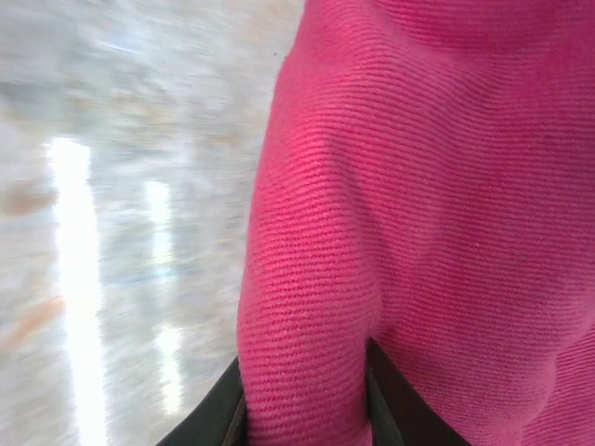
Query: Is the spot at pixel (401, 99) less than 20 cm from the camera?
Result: Yes
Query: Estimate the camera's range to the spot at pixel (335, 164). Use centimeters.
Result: I'd say 7.9 cm.
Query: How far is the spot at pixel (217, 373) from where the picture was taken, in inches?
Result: Estimated at 5.3 in.
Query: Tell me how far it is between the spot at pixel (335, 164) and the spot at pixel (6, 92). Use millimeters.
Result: About 127 mm apart.
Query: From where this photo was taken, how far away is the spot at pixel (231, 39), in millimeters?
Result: 137 mm, roughly.
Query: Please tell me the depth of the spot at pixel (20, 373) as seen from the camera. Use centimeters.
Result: Its depth is about 12.7 cm.
